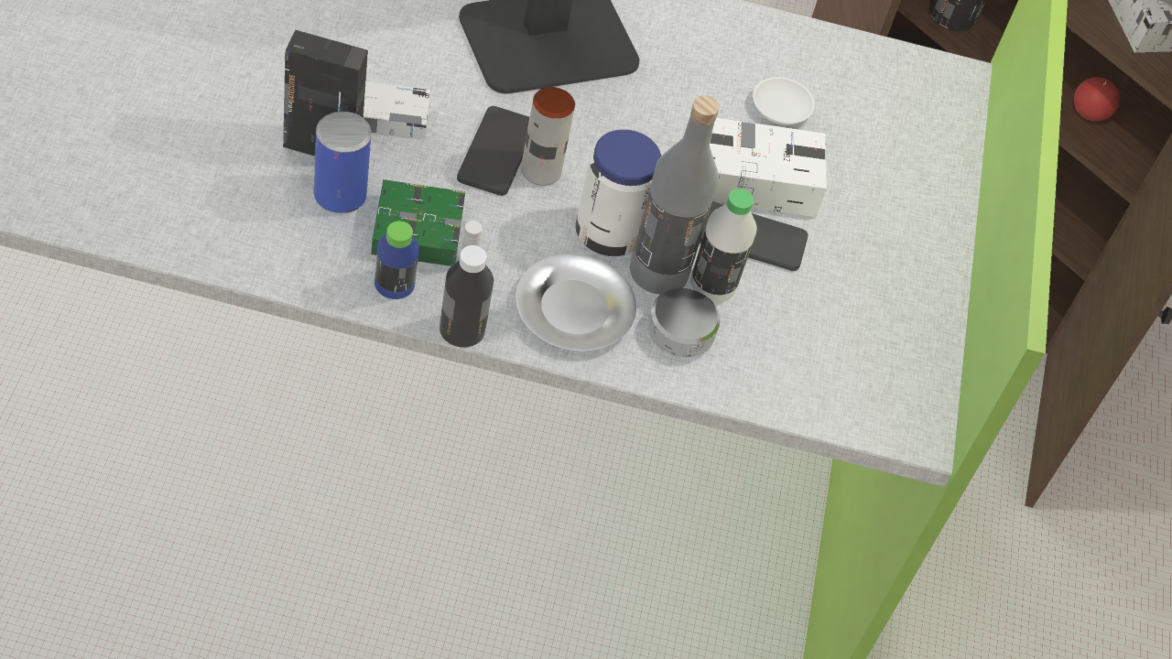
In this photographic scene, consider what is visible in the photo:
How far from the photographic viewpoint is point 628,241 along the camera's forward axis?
2.28 metres

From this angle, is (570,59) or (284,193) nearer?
(284,193)

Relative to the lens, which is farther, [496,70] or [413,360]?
[413,360]

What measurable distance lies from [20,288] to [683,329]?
1462mm

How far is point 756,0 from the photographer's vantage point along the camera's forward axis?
3888mm

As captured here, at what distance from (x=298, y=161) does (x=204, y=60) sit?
211 millimetres

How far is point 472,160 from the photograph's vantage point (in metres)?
2.36

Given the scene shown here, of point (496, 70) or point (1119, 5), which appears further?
point (1119, 5)

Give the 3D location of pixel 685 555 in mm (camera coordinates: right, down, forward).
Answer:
(165, 375, 3047)

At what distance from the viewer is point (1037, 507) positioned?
3.21 m

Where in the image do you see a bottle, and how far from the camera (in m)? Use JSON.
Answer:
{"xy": [725, 248], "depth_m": 2.203}

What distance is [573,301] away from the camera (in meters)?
2.25

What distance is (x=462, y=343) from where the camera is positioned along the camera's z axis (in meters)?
2.18

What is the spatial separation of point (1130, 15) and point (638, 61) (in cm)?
95.0

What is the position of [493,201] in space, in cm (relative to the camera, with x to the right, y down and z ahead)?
(-11.8, -16.2, 233.1)

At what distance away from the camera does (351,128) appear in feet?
7.24

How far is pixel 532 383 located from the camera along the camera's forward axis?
10.536ft

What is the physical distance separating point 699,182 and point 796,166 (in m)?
0.28
